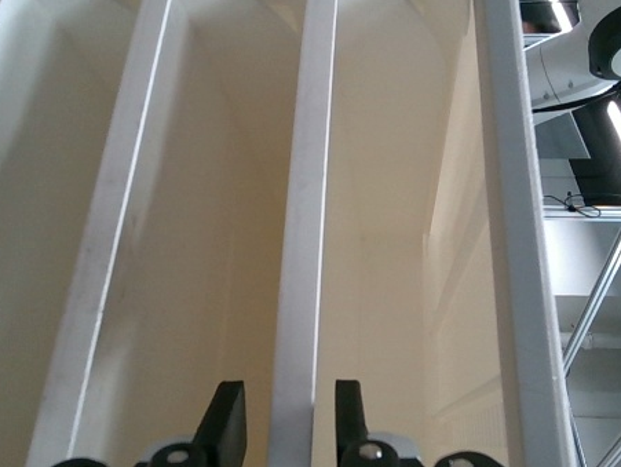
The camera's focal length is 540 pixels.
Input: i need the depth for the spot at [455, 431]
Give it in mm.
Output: The camera is 274 millimetres from the spot at [455, 431].
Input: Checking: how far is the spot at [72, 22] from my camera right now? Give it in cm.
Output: It's 24.1 centimetres away.
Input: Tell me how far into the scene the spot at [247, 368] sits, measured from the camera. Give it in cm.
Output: Looks like 28.4 centimetres.
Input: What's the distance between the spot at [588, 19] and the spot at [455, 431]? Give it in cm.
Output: Around 46.4 centimetres, point to point.
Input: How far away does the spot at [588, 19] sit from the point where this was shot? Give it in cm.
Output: The camera is 53.1 centimetres from the spot at [588, 19].
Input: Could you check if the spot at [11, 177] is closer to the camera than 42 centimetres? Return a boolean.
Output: True
